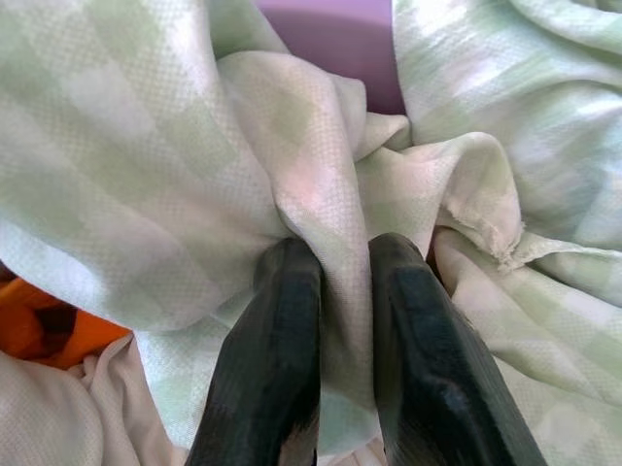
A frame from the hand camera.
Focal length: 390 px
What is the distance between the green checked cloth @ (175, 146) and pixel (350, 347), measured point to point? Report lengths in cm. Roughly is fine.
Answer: about 5 centimeters
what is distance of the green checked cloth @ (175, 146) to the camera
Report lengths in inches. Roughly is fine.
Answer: about 3 inches
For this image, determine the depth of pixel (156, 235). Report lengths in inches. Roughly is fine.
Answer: about 3 inches
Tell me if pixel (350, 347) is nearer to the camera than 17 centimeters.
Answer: yes
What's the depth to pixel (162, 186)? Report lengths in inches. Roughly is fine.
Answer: about 3 inches
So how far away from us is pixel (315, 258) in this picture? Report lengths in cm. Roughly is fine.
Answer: about 8 centimeters
